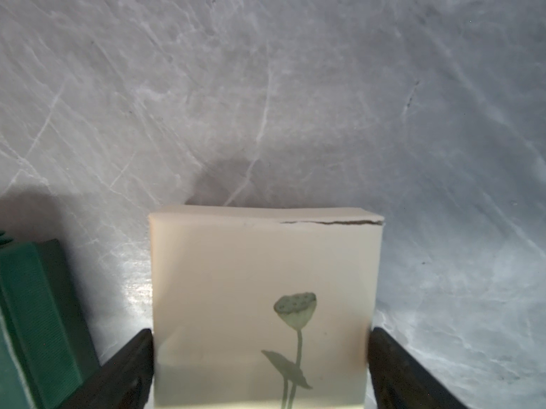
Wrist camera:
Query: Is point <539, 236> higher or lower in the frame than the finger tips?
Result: In the frame, point <539, 236> appears higher than the finger tips.
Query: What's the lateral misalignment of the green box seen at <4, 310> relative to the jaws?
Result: 9.6 cm to the left, approximately.
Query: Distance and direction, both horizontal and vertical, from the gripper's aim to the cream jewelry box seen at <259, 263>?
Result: 0.1 cm to the left and 3.5 cm up to line up with the cream jewelry box seen at <259, 263>.
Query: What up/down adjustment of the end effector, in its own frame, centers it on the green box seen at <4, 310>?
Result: 1.6 cm up in the wrist view.
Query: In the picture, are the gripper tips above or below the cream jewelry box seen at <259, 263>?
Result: The gripper tips appear below the cream jewelry box seen at <259, 263> in the picture.
